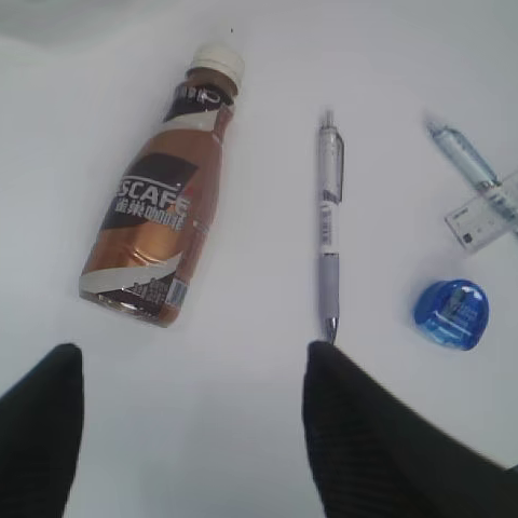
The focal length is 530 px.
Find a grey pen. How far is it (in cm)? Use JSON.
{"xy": [327, 231], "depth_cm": 32.9}
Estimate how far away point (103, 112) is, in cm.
33.7
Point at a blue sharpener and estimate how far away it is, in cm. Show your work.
Location: (451, 313)
Endpoints: (437, 342), (468, 280)
Apparent span = √((468 − 437)² + (342 − 280)²) = 69 px
Actual span ≈ 4.2 cm
Distance from the camera = focal length × actual span ÷ apparent span = 530 × 4.2 ÷ 69 = 32.3 cm
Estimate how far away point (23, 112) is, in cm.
33.2
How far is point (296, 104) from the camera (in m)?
0.349
